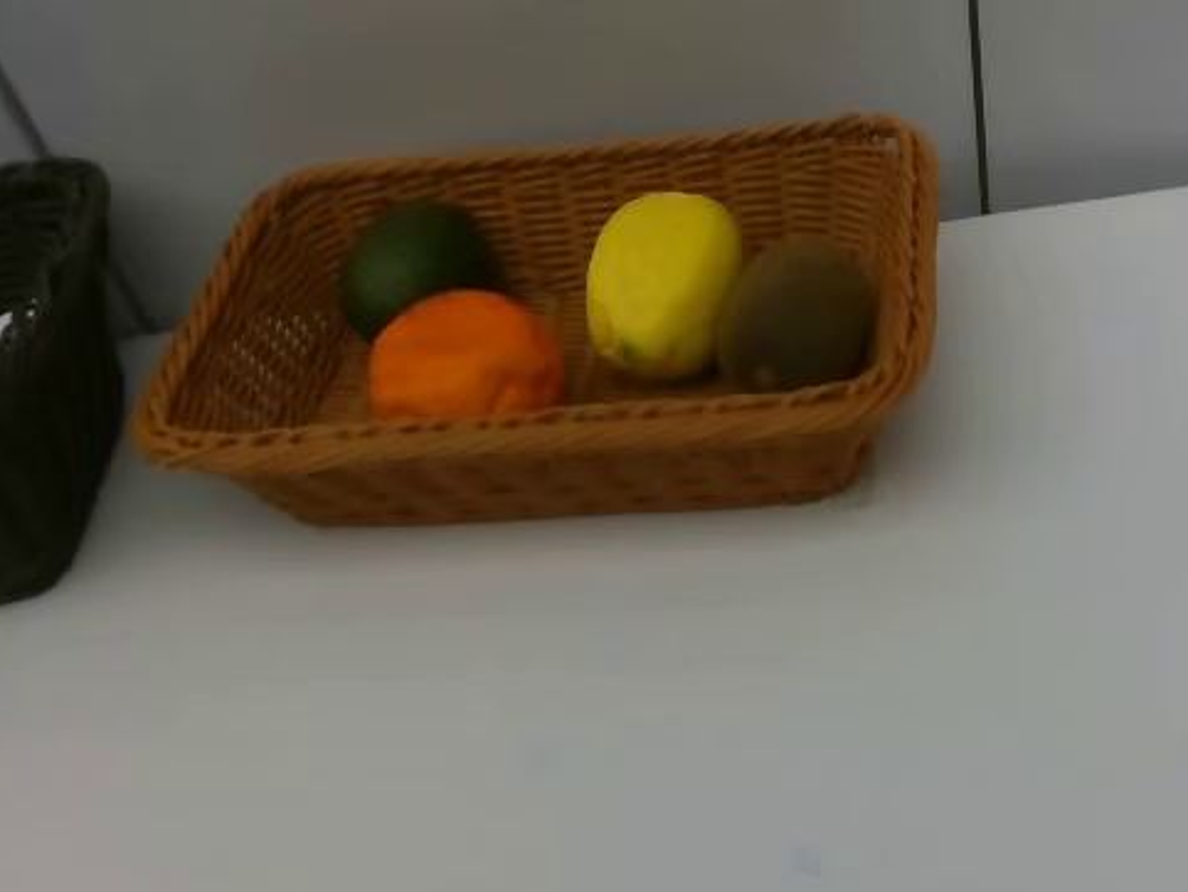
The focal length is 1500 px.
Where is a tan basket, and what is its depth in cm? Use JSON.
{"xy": [560, 457], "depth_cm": 49.9}
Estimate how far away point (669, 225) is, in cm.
58.4
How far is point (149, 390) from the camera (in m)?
0.55
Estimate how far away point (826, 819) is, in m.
0.45
